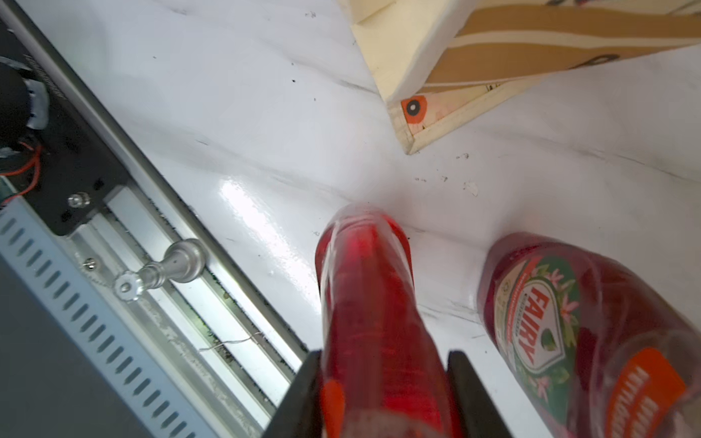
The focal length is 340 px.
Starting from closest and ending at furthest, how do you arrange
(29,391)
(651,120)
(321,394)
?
(321,394), (651,120), (29,391)

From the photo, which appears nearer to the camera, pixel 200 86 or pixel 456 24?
pixel 456 24

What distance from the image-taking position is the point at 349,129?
0.27m

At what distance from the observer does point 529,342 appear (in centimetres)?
18.4

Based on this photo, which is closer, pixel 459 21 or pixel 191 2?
pixel 459 21

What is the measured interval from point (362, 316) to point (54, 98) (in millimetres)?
316

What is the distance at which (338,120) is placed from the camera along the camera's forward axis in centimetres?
26.6

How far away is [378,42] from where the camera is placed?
253 millimetres

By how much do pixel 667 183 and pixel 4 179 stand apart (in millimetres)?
531

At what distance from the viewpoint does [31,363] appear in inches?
12.31

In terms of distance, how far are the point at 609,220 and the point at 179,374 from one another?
0.36 m

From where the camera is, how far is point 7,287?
308 millimetres

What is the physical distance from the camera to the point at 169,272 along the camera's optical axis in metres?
0.26

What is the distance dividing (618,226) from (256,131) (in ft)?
0.98

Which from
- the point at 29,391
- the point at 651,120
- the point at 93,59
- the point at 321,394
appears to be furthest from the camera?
the point at 29,391

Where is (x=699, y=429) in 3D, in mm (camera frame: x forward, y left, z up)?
(94, -101, -56)

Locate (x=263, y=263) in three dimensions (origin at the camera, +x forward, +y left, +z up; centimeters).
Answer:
(28.4, 6.8, -3.1)

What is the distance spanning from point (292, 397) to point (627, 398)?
11.4 centimetres

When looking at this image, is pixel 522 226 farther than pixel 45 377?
No

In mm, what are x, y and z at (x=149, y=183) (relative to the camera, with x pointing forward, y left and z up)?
(286, 159, 28)

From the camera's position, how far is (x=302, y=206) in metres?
0.28

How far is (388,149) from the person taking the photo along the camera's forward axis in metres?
0.26

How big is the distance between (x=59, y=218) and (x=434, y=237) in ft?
0.96
